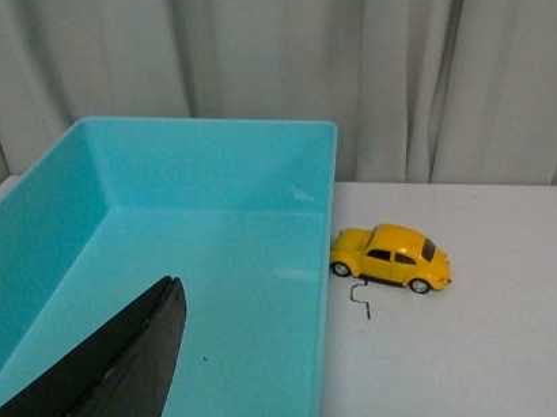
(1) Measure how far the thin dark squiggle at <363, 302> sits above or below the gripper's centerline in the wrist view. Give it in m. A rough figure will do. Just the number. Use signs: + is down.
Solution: 0.26
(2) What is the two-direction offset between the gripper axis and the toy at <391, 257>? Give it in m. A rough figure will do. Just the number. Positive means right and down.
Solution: (0.03, 0.23)
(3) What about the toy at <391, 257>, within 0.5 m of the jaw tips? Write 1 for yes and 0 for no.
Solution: 1
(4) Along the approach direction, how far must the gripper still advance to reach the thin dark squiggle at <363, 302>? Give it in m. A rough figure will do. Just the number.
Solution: 0.26
